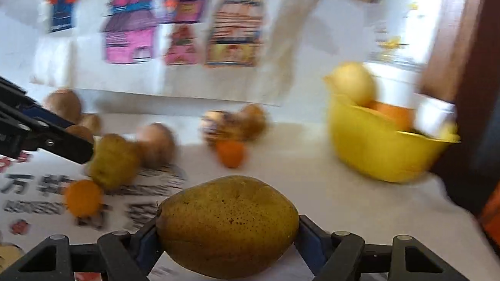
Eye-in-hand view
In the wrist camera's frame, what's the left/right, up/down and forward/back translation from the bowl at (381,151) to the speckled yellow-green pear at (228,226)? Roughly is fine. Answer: left by 19 centimetres, down by 3 centimetres and back by 21 centimetres
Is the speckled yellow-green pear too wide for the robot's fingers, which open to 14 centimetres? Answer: no
